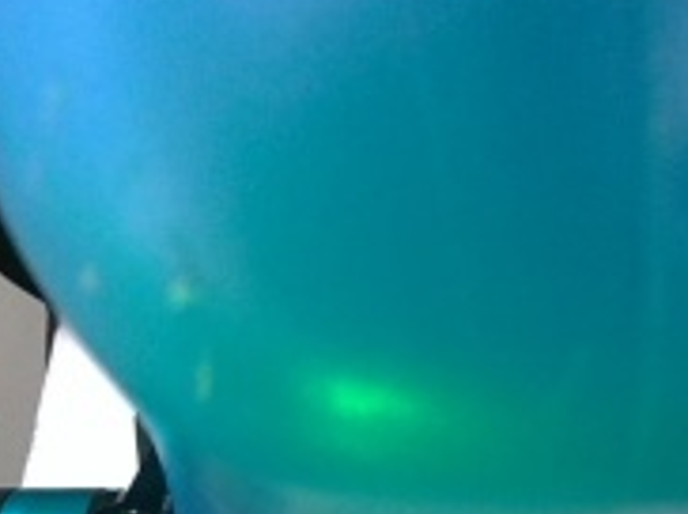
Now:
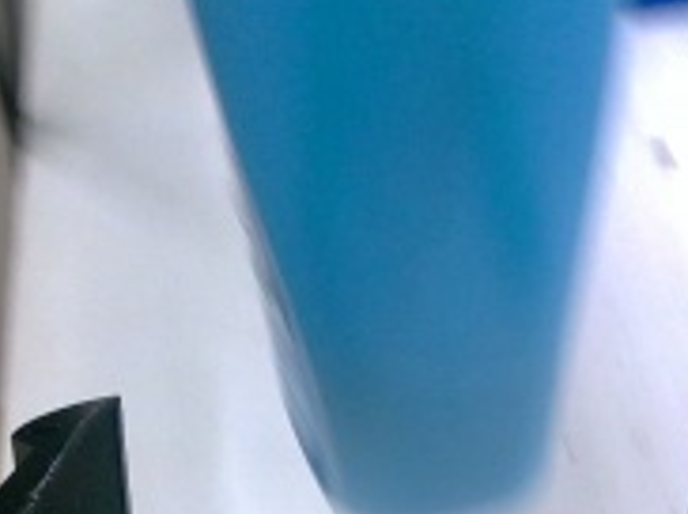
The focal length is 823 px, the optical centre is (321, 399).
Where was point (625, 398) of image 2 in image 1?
out of view
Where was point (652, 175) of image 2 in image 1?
out of view
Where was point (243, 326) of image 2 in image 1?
out of view
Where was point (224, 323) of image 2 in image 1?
out of view
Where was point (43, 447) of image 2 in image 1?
on the gripper
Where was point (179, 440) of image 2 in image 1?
out of view
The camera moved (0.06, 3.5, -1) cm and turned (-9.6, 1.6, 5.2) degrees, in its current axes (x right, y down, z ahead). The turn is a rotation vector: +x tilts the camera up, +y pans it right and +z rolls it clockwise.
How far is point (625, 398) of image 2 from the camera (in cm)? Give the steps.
Match in image 1: out of view, so can't triangulate
Depth by eye ≈ 26.1 cm
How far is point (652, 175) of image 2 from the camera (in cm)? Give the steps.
Match in image 1: out of view, so can't triangulate
Depth by eye ≈ 30.9 cm
